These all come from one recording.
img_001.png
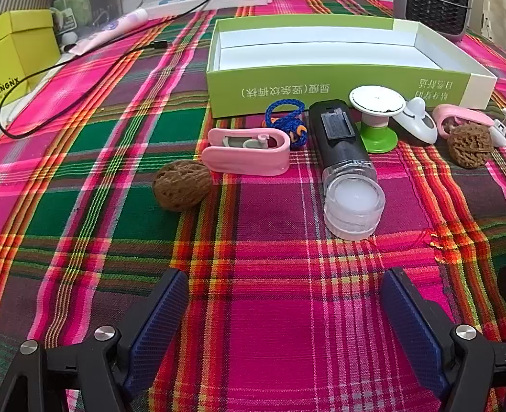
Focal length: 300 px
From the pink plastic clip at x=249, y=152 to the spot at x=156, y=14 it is 470 millimeters.
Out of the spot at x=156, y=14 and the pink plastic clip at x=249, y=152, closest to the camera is the pink plastic clip at x=249, y=152.
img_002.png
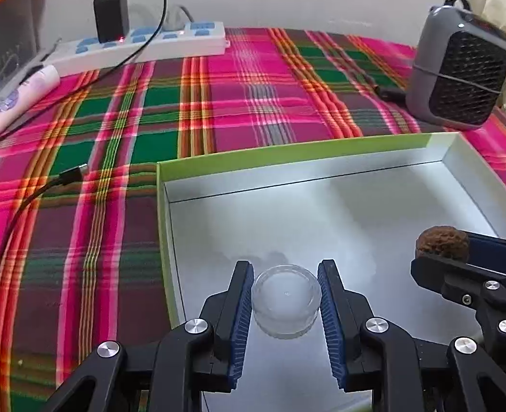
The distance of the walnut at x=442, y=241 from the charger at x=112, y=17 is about 409 millimeters.
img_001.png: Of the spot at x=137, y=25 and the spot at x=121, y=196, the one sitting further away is the spot at x=137, y=25.
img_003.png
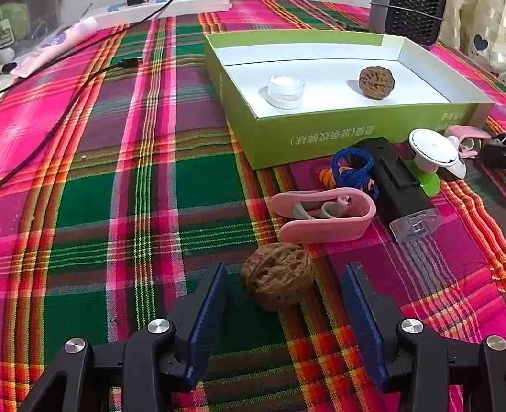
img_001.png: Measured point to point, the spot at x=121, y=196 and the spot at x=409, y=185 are 166 millimeters apart.
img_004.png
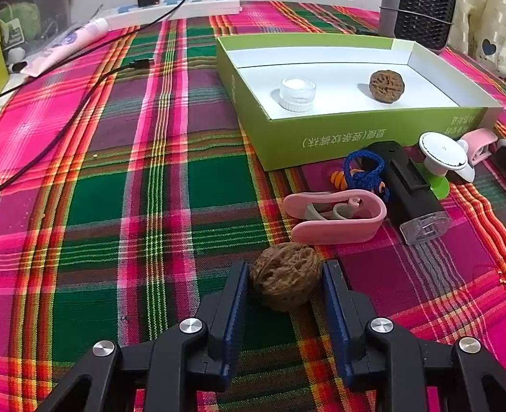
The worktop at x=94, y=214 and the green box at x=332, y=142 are 145 millimeters apart.
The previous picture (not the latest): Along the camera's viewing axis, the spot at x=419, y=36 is 320 millimeters out.
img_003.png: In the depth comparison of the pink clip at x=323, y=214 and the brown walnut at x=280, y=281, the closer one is the brown walnut.
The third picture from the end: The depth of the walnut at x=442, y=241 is 124 millimeters.
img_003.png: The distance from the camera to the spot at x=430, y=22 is 303 millimeters.
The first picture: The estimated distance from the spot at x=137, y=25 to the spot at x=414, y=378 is 557 millimeters.
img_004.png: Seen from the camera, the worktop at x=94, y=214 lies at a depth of 151 millimeters.
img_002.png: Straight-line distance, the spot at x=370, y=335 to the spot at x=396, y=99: 301 millimeters.
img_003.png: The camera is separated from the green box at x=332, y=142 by 170 millimeters.
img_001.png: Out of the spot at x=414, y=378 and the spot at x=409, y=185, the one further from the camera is the spot at x=409, y=185.
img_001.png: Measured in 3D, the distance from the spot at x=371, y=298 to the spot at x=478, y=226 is 78 millimeters.
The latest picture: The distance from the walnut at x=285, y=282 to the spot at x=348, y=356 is 41 millimeters.
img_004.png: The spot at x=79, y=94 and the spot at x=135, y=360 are 263 millimeters apart.
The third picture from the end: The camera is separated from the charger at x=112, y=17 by 285 millimeters.
